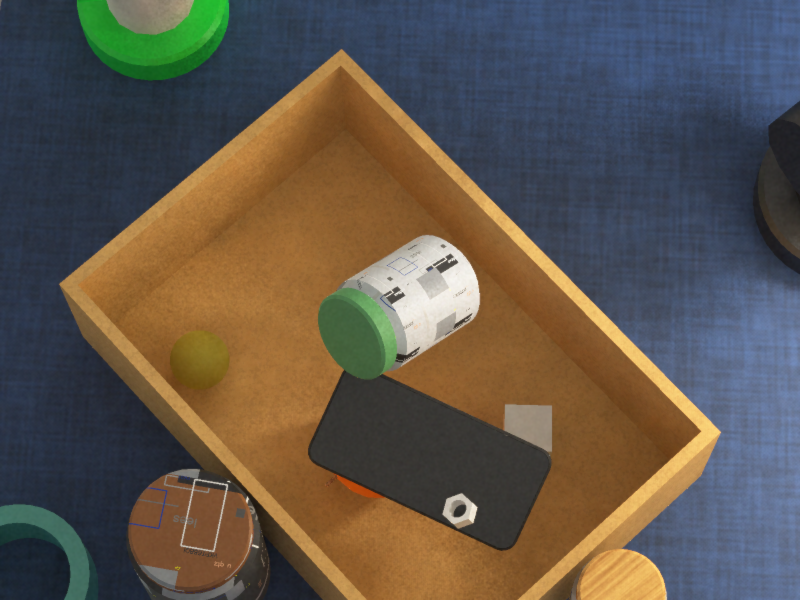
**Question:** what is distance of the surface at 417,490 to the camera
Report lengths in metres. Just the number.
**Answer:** 1.61

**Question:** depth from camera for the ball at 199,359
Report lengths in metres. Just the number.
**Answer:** 1.67

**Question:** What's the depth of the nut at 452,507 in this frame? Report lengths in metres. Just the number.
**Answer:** 1.60

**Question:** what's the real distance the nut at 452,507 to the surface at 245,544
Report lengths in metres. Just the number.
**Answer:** 0.15

